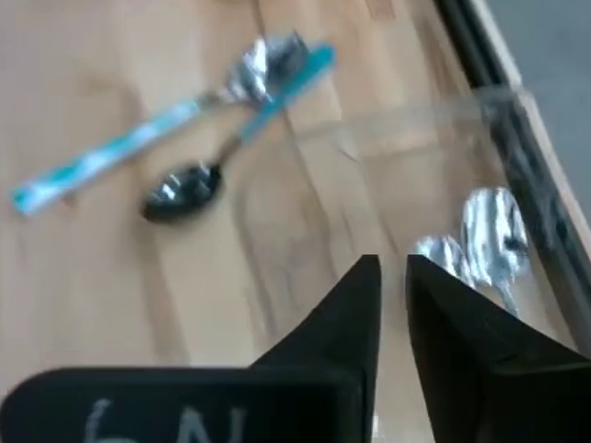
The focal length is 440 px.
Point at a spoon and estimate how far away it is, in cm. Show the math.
Position in the image: (271, 63)
Opposite edges: (29, 214), (304, 46)
Apparent size = √((304 - 29)² + (214 - 46)²) = 322 px
Physical size ≈ 20.1 cm
Depth = focal length · physical size / apparent size = 440 · 20.1 / 322 = 27.5 cm
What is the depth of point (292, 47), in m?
0.30
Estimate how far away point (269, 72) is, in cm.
29.2
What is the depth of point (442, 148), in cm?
30.2
